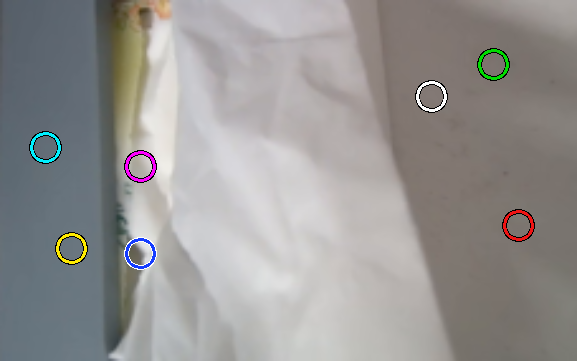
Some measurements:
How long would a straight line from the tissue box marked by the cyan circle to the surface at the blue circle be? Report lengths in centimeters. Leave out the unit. 4.3
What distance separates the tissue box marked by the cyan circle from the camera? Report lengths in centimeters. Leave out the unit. 14.2
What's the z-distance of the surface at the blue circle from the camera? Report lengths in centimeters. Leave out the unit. 13.3
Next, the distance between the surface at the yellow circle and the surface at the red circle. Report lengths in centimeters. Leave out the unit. 14.4
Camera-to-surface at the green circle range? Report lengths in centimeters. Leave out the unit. 14.5
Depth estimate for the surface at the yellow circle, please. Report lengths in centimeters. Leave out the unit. 13.4
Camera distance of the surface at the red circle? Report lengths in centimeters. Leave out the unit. 13.6
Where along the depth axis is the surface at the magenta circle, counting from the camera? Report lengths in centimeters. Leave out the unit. 13.5
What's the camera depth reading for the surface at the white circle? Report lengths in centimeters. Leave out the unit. 15.3
